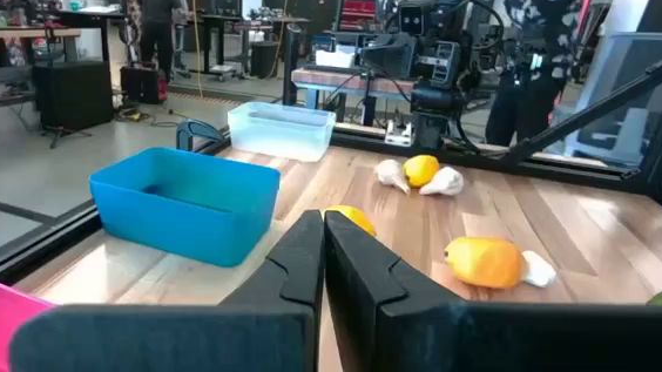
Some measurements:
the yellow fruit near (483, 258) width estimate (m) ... 0.046
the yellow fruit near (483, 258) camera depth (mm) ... 359
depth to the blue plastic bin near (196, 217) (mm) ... 367
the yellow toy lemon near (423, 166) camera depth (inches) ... 23.1
